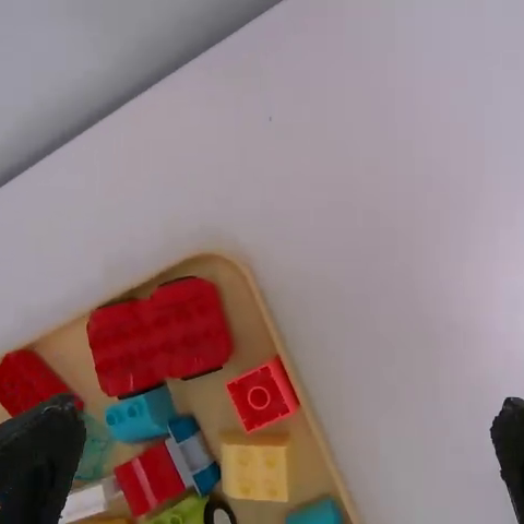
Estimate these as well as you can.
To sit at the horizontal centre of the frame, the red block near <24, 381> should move right.
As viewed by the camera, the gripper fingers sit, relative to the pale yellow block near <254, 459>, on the right.
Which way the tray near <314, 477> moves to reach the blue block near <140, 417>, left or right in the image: left.
